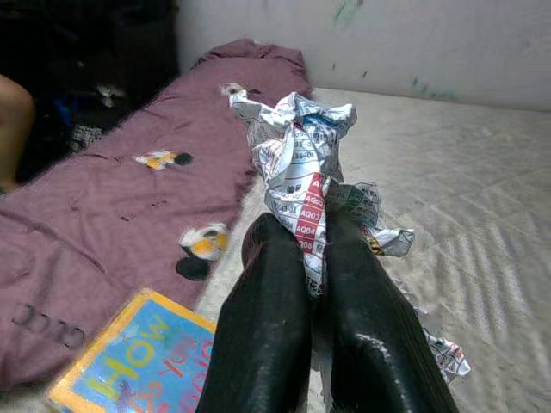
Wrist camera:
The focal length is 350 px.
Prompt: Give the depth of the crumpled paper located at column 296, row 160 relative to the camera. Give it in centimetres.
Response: About 8.8 centimetres.

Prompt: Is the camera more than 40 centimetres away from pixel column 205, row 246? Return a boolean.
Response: True

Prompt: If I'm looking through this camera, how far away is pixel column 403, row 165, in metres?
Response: About 0.884 metres.

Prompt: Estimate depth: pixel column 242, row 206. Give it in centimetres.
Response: About 72.6 centimetres.

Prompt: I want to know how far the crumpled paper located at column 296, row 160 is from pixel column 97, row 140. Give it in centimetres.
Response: About 98.9 centimetres.

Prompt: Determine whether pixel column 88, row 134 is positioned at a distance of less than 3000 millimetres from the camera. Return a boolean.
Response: True

